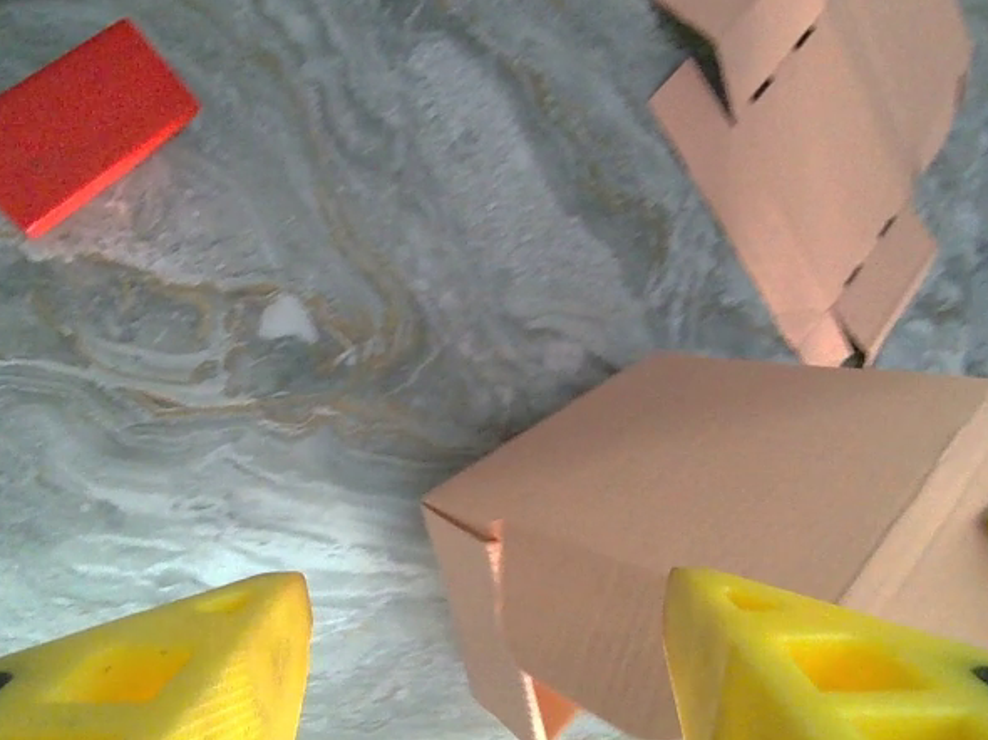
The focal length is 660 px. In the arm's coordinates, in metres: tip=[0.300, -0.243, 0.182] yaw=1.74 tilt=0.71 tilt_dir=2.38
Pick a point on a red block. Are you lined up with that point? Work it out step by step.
Red block: at (49, 144)
Spot straight below the gripper: (216, 443)
Error right in the image ≈ -0.047 m
Error up in the image ≈ 0.089 m
Image right, in the arm's axes = (cos(yaw), sin(yaw)) = (cos(1.74), sin(1.74)) = (-0.168, 0.986)
Image up, in the arm's axes = (-sin(yaw), cos(yaw)) = (-0.986, -0.168)
Move = error right × image right + error up × image up = -0.047 × (-0.168, 0.986) + 0.089 × (-0.986, -0.168) = (-0.080, -0.061) m
Goal = tip + move = (0.300, -0.243) + (-0.080, -0.061) = (0.220, -0.304) m
Distance to move = √((-0.080)² + (-0.061)²) = 0.101 m
Lined up (within 0.02 m)? 0.101 ≥ 0.02, so no
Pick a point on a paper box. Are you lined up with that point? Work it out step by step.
Paper box: at (833, 484)
Spot straight below the gripper: (216, 443)
Error right in the image ≈ 0.130 m
Error up in the image ≈ -0.005 m
Image right, in the arm's axes = (cos(yaw), sin(yaw)) = (cos(1.74), sin(1.74)) = (-0.168, 0.986)
Image up, in the arm's axes = (-sin(yaw), cos(yaw)) = (-0.986, -0.168)
Move = error right × image right + error up × image up = 0.130 × (-0.168, 0.986) + (-0.005) × (-0.986, -0.168) = (-0.017, 0.129) m
Goal = tip + move = (0.300, -0.243) + (-0.017, 0.129) = (0.283, -0.114) m
Distance to move = √((-0.017)² + 0.129²) = 0.130 m
Lined up (within 0.02 m)? 0.130 ≥ 0.02, so no
